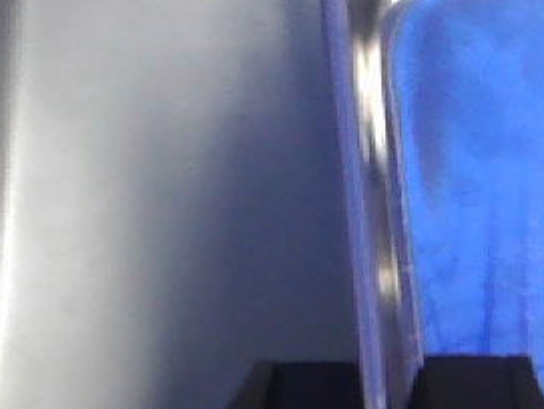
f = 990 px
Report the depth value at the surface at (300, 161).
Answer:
20.2 cm
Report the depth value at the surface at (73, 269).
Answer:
19.4 cm
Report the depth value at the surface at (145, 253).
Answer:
19.6 cm
